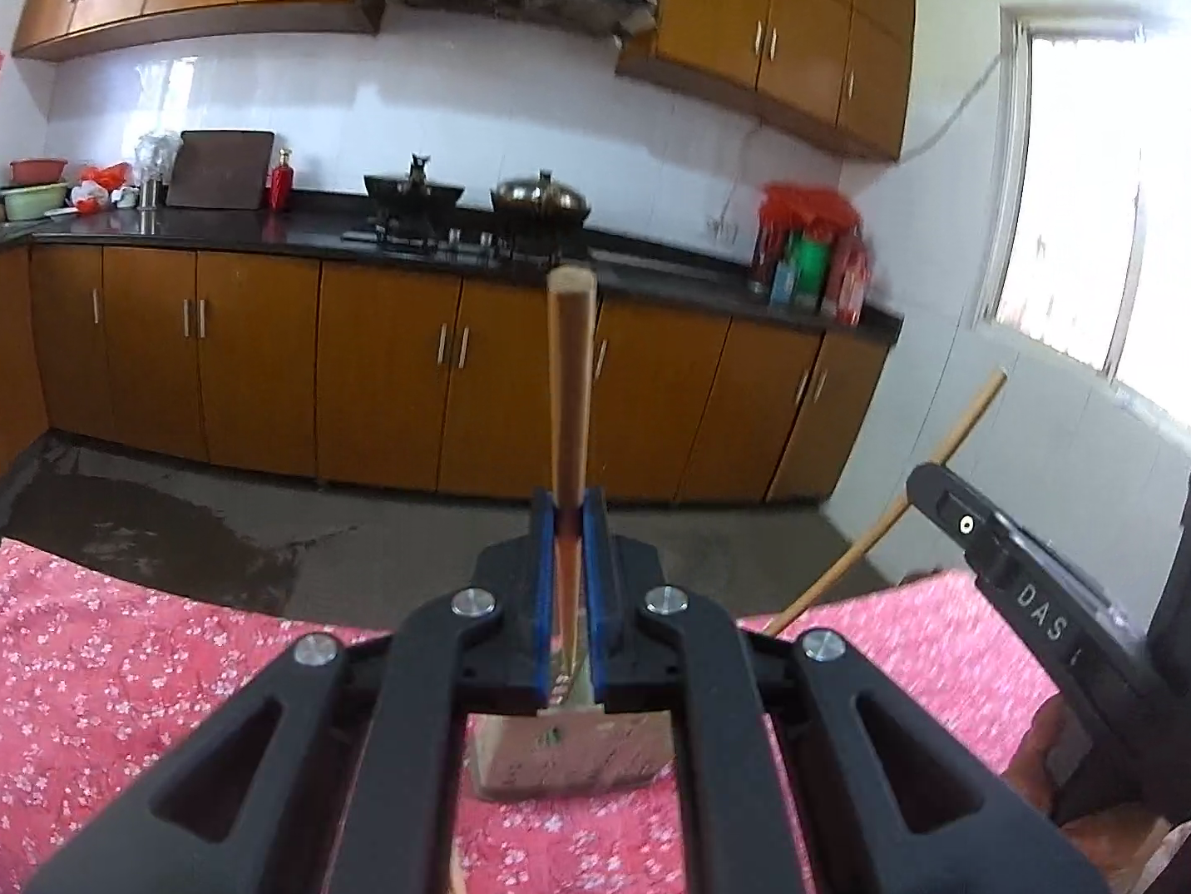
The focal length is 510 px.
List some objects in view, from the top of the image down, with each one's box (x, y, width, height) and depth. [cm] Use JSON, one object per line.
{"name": "dark cutting board", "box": [166, 130, 108, 80], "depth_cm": 140.9}
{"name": "red bottle", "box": [269, 148, 25, 64], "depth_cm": 149.2}
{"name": "silver pot", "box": [491, 171, 100, 53], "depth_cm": 142.2}
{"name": "black wok", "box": [364, 175, 100, 42], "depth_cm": 131.8}
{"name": "red plastic bag", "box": [759, 182, 102, 58], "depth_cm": 180.3}
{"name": "gas stove", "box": [341, 218, 249, 50], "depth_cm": 140.4}
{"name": "red bottle", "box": [824, 231, 47, 95], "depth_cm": 166.0}

